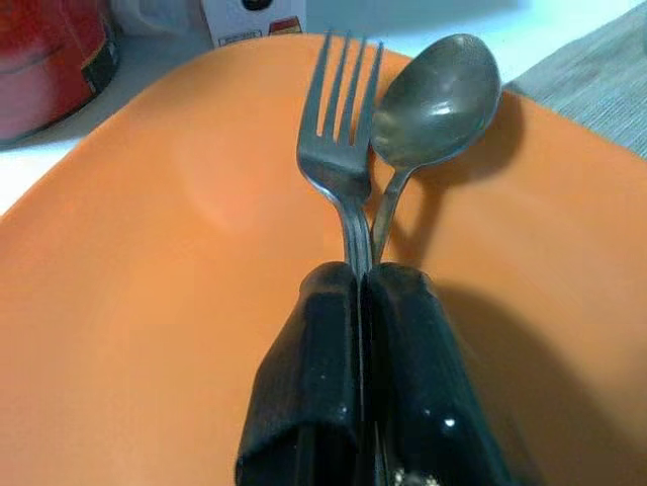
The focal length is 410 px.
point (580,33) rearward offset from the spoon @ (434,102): 0.046 m.
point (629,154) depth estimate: 0.126 m.
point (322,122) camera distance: 0.137 m.
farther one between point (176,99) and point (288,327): Point (176,99).
